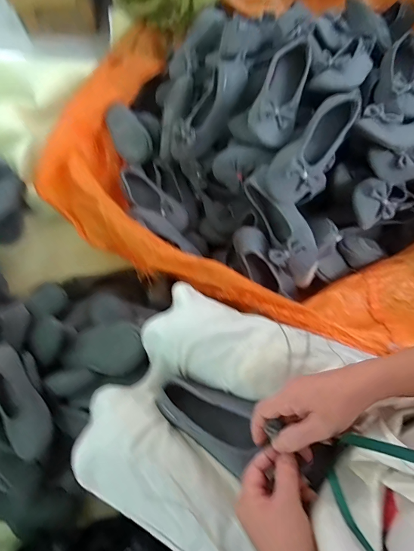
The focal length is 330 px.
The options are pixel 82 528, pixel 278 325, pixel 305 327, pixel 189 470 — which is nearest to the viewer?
pixel 189 470

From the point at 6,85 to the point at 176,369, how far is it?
1191mm

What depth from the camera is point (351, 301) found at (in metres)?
0.722

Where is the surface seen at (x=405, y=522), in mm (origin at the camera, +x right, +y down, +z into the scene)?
(155, 194, 276)

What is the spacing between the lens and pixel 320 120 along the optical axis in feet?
2.096

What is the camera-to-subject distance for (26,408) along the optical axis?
65.3 centimetres

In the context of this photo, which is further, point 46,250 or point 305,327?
point 46,250

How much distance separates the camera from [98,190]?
2.561ft

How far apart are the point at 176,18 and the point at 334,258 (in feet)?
2.982

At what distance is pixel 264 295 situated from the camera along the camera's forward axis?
2.030 ft

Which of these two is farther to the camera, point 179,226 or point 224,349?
point 179,226

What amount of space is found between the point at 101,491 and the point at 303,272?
1.722ft

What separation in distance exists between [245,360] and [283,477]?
13.9cm

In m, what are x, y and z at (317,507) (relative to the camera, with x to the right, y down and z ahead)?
(0.113, 0.240, 0.358)

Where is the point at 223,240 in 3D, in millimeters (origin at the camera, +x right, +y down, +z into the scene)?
(40, -89, 842)

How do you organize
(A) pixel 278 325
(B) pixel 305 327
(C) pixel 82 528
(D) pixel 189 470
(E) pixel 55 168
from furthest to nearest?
(E) pixel 55 168
(C) pixel 82 528
(B) pixel 305 327
(A) pixel 278 325
(D) pixel 189 470

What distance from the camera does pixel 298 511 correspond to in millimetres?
347

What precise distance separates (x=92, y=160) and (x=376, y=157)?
730mm

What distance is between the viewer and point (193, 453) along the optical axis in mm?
443

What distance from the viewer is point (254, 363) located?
45.7 centimetres

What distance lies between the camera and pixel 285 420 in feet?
1.318

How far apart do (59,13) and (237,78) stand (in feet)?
3.167

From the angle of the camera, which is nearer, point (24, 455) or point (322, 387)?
point (322, 387)
